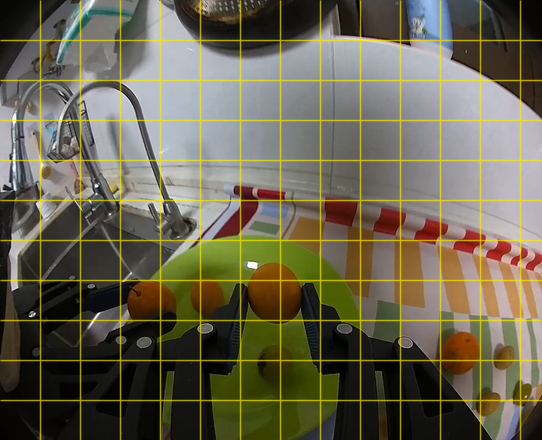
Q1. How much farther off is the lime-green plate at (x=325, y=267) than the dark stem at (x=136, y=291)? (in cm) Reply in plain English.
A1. Roughly 7.7 cm.

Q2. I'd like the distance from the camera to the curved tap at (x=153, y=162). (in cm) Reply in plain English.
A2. Around 23.7 cm.

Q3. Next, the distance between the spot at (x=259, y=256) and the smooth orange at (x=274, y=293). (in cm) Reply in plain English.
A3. Looks like 12.0 cm.

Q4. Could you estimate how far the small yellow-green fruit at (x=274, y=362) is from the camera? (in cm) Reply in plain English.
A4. I'd say 12.7 cm.

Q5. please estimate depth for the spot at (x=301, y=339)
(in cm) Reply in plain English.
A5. I'd estimate 16.0 cm.

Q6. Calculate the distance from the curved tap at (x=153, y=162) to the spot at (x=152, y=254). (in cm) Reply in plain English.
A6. Best guess: 14.3 cm.

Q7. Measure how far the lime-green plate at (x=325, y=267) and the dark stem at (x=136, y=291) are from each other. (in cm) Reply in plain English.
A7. 17.1 cm

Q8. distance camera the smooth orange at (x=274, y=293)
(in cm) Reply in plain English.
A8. 10.9 cm from the camera.

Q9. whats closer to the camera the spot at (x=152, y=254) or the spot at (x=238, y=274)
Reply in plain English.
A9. That would be the spot at (x=238, y=274).

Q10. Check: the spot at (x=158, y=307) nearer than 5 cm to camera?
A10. Nope

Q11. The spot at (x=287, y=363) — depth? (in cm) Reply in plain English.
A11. About 12.9 cm from the camera.

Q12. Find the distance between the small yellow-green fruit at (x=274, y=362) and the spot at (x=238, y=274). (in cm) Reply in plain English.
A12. 11.1 cm

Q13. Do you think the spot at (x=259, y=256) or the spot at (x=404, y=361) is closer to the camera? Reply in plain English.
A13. The spot at (x=404, y=361) is closer.

